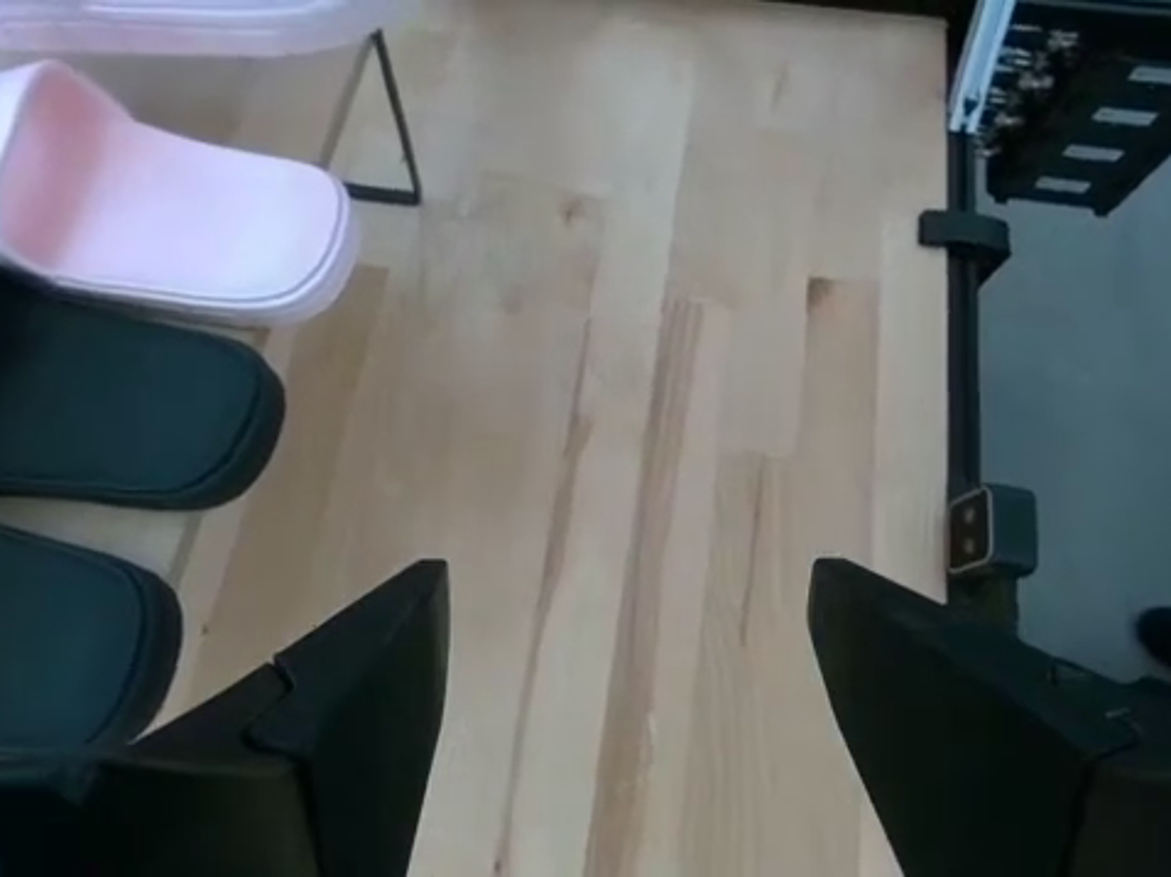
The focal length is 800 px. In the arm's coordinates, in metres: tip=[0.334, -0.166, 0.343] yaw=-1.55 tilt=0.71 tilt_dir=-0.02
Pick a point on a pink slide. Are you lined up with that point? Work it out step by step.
Pink slide: pixel (8, 172)
Spot straight below the gripper: (557, 712)
Offset right in the image ≈ -0.236 m
Offset up in the image ≈ 0.207 m
Image right, in the arm's axes = (cos(yaw), sin(yaw)) = (cos(-1.55), sin(-1.55)) = (0.021, -1.000)
Image up, in the arm's axes = (-sin(yaw), cos(yaw)) = (1.000, 0.021)
Move = offset right × image right + offset up × image up = -0.236 × (0.021, -1.000) + 0.207 × (1.000, 0.021) = (0.202, 0.240) m
New position = tip + move = (0.334, -0.166) + (0.202, 0.240) = (0.536, 0.074) m
Distance to move = √(0.202² + 0.240²) = 0.314 m
Lined up (within 0.02 m)? 0.314 ≥ 0.02, so no
